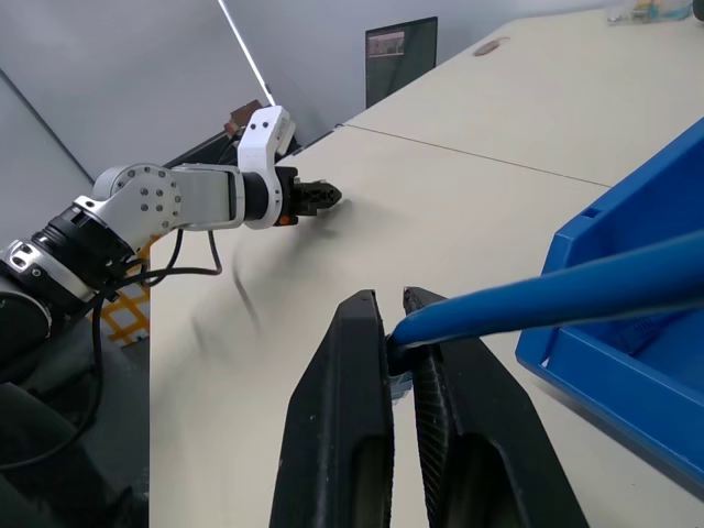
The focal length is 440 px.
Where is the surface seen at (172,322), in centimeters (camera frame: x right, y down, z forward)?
(-18.2, 5.6, 45.0)

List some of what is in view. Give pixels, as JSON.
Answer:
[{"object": "cable", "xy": [571, 287]}]

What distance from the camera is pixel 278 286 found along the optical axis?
41.6 cm

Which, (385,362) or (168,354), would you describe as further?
(168,354)

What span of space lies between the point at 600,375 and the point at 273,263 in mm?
341

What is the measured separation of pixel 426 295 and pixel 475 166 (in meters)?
0.380

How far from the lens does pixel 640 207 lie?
0.609 feet

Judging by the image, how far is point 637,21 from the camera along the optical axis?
0.530 m

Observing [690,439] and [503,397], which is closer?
[503,397]

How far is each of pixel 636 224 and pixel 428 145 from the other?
356 mm

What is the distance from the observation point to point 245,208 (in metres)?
0.398

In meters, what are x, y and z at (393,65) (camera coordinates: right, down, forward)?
(0.109, -0.472, 0.991)

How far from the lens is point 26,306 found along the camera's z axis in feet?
0.920

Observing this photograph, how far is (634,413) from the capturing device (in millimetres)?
157

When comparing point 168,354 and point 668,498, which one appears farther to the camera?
point 168,354

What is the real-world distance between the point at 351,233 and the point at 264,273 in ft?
0.324

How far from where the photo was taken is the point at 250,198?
39.7cm

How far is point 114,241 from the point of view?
31.3cm
